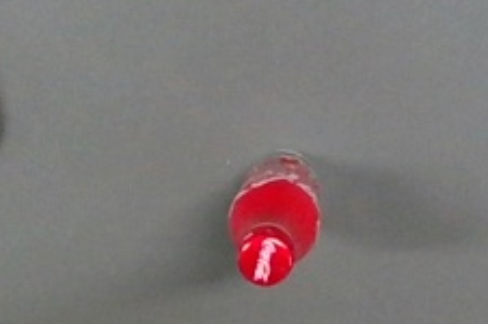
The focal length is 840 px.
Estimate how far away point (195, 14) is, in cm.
54.5
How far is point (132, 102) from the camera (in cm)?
55.9
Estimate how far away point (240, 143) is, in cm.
56.6
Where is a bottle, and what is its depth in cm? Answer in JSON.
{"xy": [277, 217], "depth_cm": 43.0}
